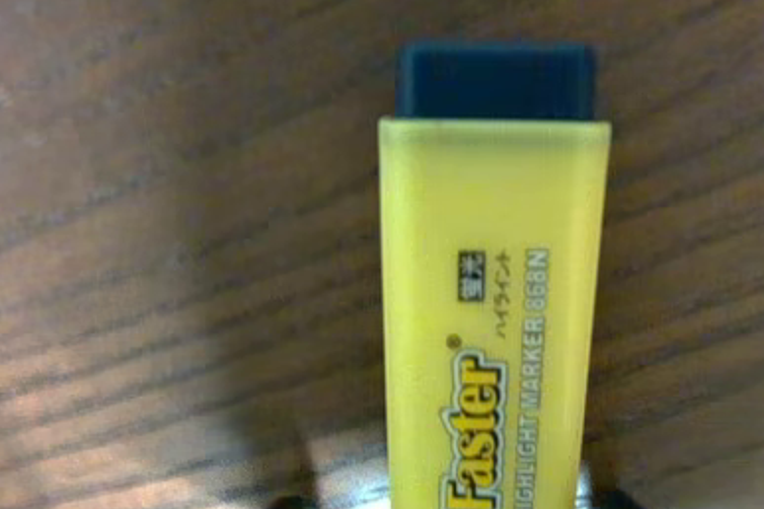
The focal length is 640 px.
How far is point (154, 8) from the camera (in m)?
0.078
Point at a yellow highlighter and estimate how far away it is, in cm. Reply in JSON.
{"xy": [494, 141], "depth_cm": 6.7}
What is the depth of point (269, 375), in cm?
9.2
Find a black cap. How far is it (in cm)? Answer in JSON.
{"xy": [464, 81], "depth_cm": 6.7}
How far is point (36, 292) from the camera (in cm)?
9.0
